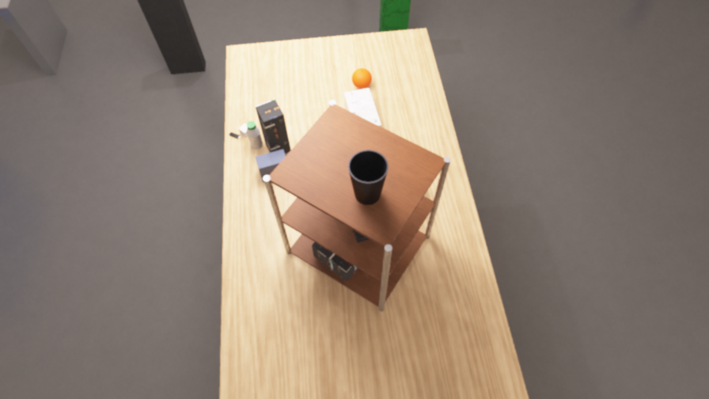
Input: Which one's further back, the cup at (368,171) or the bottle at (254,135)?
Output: the bottle
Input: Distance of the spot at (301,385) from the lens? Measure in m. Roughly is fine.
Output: 1.3 metres
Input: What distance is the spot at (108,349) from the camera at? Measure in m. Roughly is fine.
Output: 2.1 metres
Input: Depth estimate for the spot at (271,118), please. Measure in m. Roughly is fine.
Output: 1.5 metres
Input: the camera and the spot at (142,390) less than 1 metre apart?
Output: no
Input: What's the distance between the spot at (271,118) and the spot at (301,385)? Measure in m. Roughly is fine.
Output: 0.8 metres
